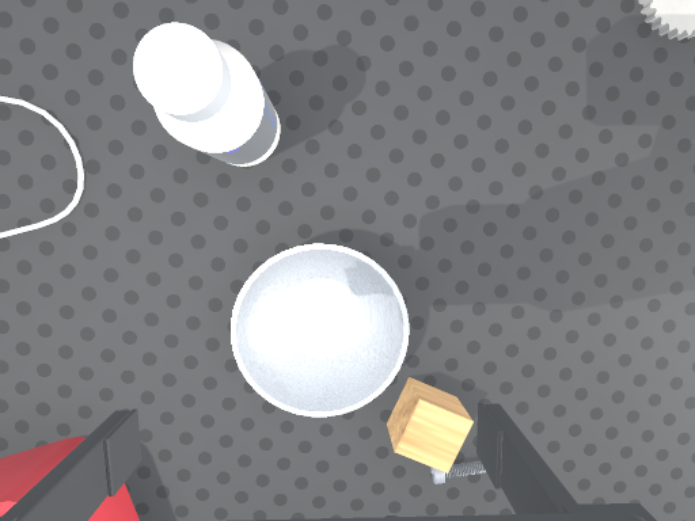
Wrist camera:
Distance between the surface at (287, 97) and the cube at (428, 425) please
Use meters.
0.208 meters
For this photo, is the cube at (428, 425) or the bottle at (207, 94) closer to the camera?
the bottle
Let me know the depth of the bolt at (458, 471). Use meters.
0.279 meters
Please report the distance between the lens and the surface at (105, 251). Use meters.
0.261 meters
Using depth, how far is the bottle at (207, 94) from the surface at (30, 330)? Use meters.
0.212 meters
Estimate how far from the lens the surface at (75, 422) is. Use meters.
0.274 meters
